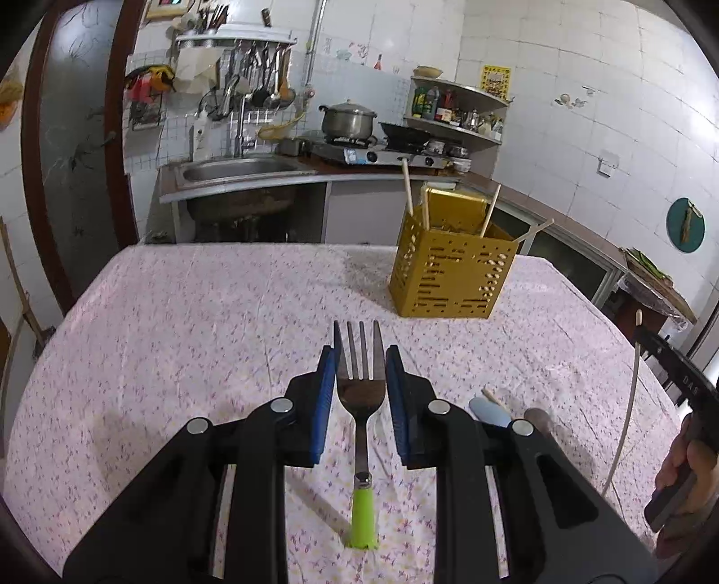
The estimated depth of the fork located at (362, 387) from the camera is 10.8cm.
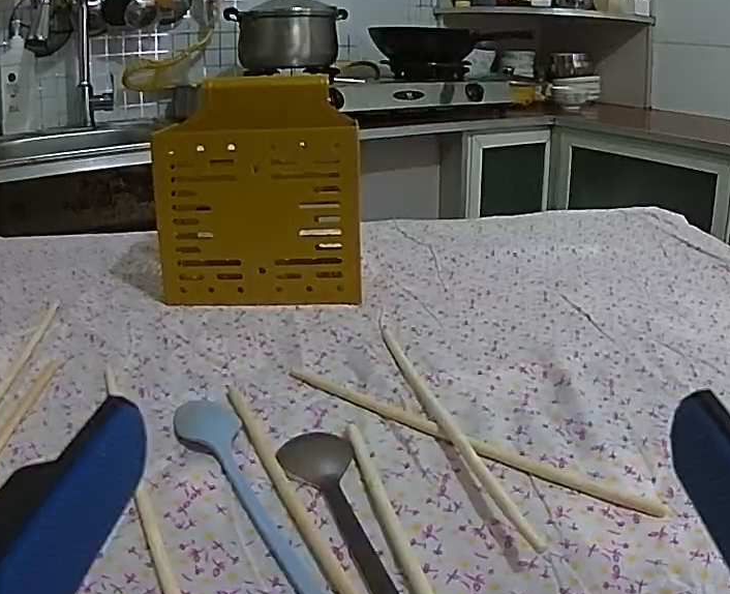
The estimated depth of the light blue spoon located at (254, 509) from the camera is 26.2cm.
